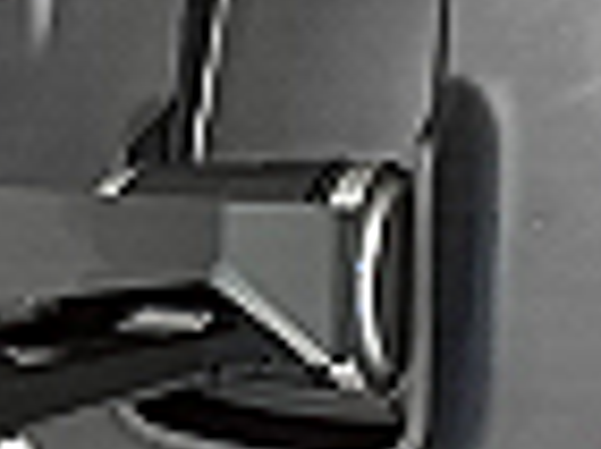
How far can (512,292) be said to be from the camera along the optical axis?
397mm

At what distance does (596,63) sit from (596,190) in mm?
69

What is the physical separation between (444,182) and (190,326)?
0.533ft

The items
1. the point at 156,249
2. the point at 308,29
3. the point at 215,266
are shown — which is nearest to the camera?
the point at 156,249

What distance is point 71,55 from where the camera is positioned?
588 mm

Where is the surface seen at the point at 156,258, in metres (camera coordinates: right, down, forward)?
(-0.049, 0.012, 0.263)

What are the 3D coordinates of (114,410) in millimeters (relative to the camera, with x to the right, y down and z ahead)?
(-126, 127, 524)

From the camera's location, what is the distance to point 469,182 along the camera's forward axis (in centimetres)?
41.4

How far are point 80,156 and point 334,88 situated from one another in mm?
198

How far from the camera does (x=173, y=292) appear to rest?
0.349 meters

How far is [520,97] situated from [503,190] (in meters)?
0.053

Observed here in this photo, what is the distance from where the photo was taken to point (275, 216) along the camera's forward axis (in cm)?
32.0

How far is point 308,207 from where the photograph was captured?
1.097 ft

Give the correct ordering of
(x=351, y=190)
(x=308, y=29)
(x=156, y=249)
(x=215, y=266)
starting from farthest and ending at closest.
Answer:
(x=308, y=29), (x=351, y=190), (x=215, y=266), (x=156, y=249)

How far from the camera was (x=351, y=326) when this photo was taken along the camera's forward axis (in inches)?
13.97

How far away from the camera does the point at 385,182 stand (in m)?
0.374

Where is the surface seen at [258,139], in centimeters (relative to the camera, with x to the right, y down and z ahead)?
(-2.9, -5.8, 53.3)

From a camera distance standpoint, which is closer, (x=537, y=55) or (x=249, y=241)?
(x=249, y=241)

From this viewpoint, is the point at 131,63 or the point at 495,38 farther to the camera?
the point at 131,63

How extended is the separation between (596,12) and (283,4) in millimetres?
224

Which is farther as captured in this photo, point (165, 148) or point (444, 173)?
point (165, 148)

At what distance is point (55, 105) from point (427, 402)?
369 millimetres

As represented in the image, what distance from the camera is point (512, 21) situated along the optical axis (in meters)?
0.424
